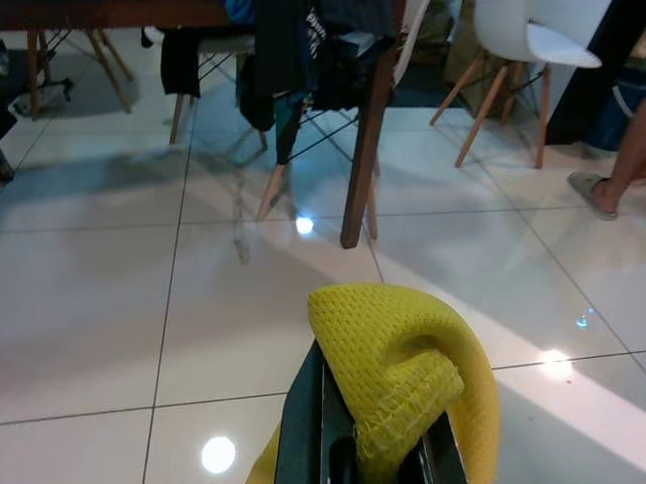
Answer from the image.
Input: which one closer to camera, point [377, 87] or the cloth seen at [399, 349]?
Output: The cloth seen at [399, 349]
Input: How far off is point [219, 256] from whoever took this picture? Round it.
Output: 114 cm
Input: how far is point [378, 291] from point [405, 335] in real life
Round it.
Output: 1 cm
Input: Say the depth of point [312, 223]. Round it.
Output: 126 cm
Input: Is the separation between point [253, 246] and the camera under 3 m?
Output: Yes
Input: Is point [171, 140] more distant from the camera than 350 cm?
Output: No
